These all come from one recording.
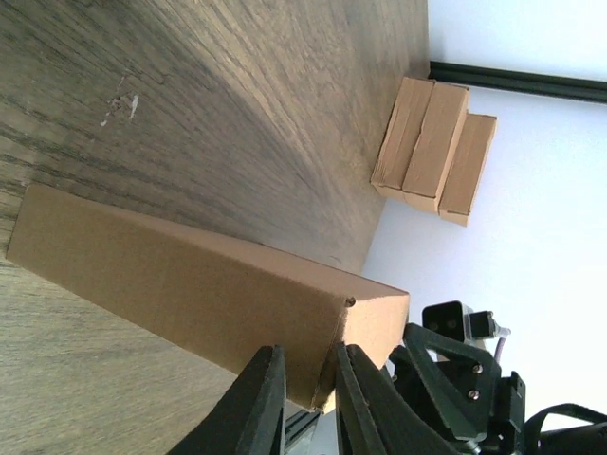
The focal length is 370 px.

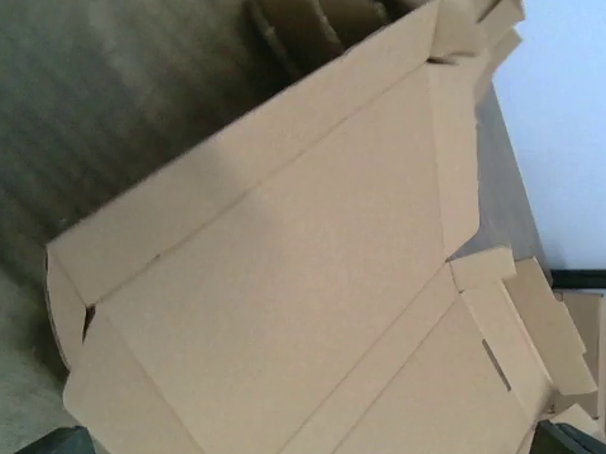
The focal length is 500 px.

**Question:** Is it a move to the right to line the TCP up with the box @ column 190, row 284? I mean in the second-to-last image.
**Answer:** No.

